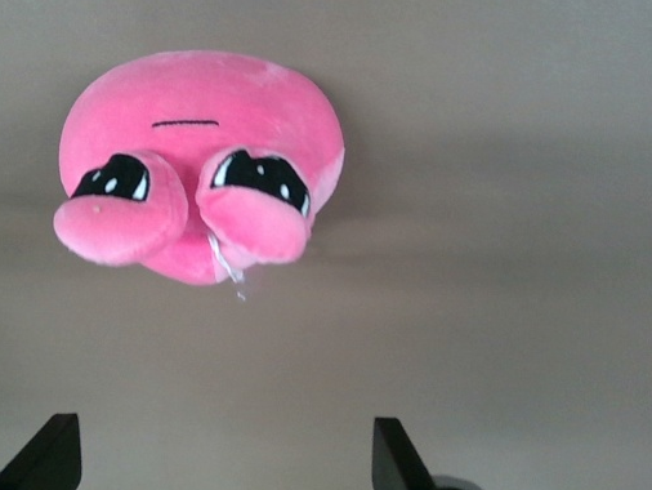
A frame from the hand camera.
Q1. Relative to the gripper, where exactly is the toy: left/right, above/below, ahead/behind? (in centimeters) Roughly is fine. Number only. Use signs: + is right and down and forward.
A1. (-2, -10, +10)

